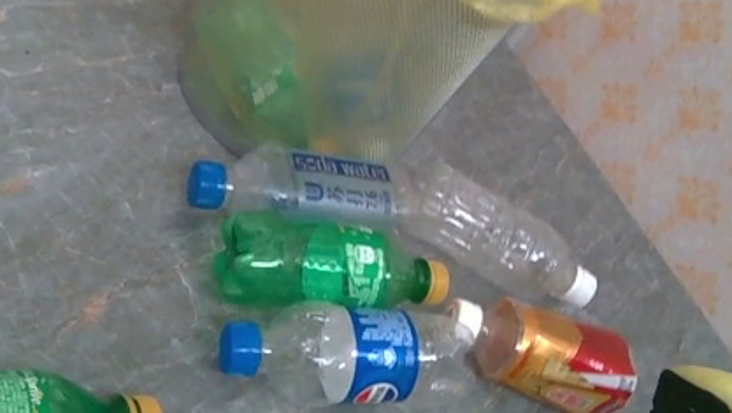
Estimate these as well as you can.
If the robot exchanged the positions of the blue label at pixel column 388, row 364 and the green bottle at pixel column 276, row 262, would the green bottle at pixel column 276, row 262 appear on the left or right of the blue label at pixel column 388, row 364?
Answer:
right
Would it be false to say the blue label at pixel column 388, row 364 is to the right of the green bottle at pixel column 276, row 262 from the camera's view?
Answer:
no
